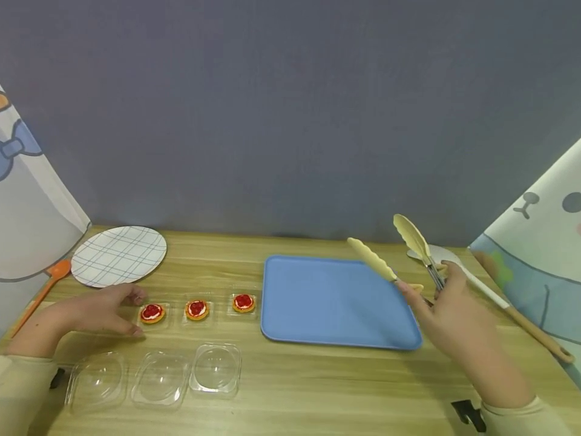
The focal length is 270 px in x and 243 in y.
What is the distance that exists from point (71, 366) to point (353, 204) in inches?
29.78

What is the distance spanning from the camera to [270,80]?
2.498 feet

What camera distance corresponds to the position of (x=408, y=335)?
0.54 meters

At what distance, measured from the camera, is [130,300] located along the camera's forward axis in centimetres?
49.4

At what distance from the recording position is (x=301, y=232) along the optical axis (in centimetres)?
76.9

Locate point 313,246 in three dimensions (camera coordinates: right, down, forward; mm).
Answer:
(59, 82, 722)

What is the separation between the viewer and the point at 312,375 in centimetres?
45.7

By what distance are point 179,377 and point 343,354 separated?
0.907ft

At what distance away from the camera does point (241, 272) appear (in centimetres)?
60.6

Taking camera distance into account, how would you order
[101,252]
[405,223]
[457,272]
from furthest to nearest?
1. [101,252]
2. [405,223]
3. [457,272]

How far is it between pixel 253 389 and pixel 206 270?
27.6 centimetres

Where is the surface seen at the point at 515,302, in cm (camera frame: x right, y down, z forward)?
(49.8, 20.9, 65.9)

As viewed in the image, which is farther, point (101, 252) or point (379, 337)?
point (101, 252)

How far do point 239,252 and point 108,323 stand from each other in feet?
1.05

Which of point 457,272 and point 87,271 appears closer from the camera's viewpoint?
point 457,272

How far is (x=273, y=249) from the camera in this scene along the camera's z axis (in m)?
0.69

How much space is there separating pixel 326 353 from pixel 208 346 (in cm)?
20.5

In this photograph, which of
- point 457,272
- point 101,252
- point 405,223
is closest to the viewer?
point 457,272

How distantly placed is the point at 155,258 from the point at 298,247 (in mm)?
347

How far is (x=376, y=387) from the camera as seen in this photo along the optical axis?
1.505 ft

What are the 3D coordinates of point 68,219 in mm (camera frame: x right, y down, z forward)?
(-497, 4, 568)

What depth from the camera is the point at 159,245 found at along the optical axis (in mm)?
629

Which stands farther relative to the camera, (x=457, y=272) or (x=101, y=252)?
(x=101, y=252)
